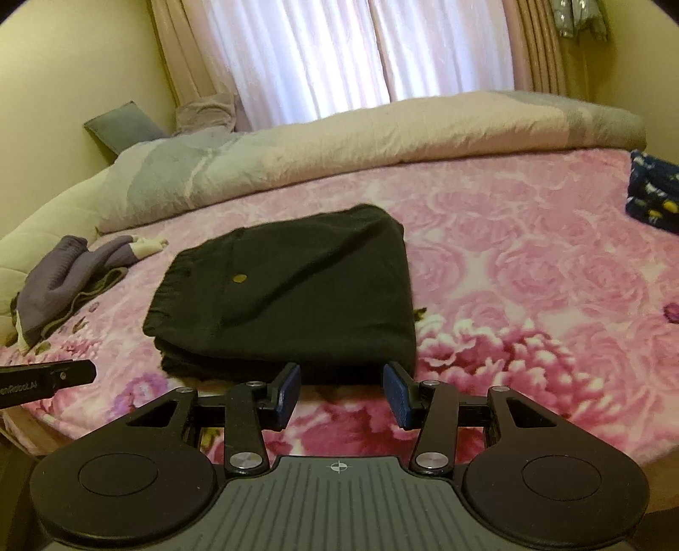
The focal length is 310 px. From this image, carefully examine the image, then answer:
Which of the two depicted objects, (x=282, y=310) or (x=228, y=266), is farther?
(x=228, y=266)

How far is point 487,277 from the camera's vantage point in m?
0.344

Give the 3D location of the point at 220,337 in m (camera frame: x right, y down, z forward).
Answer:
(-0.106, 0.040, 0.266)

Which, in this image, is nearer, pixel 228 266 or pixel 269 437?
pixel 269 437

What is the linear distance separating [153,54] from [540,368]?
267.5 cm

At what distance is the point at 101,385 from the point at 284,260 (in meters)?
0.327

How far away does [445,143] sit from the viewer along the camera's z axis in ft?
2.301

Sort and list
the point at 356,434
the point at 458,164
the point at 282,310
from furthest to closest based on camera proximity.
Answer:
the point at 458,164
the point at 282,310
the point at 356,434

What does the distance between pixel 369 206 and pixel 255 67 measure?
190.1 centimetres

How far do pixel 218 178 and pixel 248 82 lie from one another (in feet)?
4.473

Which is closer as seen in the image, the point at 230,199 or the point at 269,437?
the point at 269,437

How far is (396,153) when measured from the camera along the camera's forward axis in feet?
2.420

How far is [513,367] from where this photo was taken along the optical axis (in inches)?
9.46

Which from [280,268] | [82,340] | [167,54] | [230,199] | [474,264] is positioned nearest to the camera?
[280,268]

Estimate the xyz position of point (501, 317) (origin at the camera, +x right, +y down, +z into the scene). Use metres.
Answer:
(0.166, 0.026, 0.291)

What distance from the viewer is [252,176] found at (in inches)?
32.46

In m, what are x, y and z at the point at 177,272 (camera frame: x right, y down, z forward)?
(-0.205, -0.025, 0.362)

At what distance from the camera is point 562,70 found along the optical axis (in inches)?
50.30

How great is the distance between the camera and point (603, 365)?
20.4 cm

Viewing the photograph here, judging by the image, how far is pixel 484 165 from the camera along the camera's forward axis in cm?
67.1

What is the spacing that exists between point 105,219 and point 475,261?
1.312 meters

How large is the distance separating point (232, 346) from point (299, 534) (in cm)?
23.5

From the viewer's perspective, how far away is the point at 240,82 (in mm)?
1686
